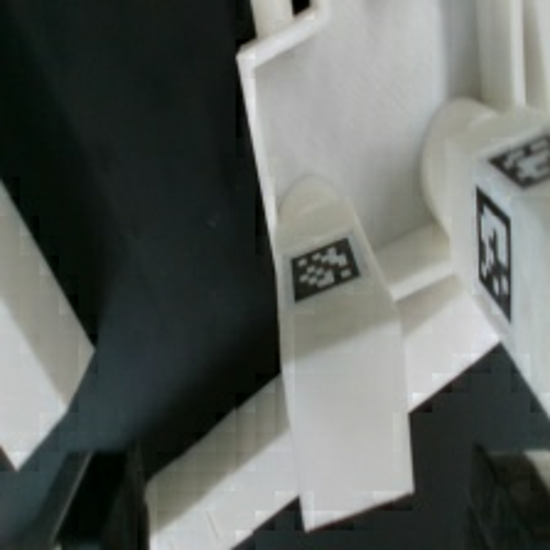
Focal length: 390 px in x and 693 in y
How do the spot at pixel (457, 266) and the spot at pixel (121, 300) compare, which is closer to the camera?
the spot at pixel (457, 266)
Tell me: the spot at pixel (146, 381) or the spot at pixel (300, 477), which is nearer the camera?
the spot at pixel (300, 477)
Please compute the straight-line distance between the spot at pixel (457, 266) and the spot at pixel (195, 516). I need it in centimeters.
13.2 cm
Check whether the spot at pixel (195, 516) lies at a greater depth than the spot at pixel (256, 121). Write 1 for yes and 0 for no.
1
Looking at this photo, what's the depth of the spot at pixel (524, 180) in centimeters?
11.6 cm
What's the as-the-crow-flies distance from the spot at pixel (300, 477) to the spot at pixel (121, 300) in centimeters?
12.1 cm
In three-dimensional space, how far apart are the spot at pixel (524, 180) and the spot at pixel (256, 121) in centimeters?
8.9 cm
